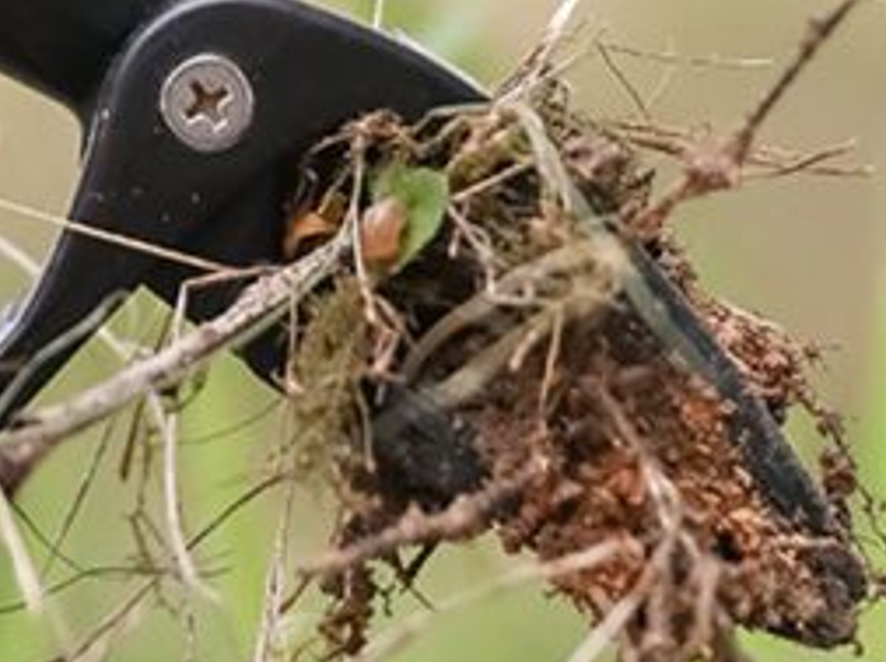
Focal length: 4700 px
<question>I'm wondering whether the clump of soil is less wide than 10 centimeters.</question>
<answer>Yes</answer>
<question>Using depth, how far is the clump of soil at column 565, row 390 from the uprooted weed at column 411, row 439? Reply in plain English.</question>
<answer>Straight line: 1.7 centimeters.</answer>
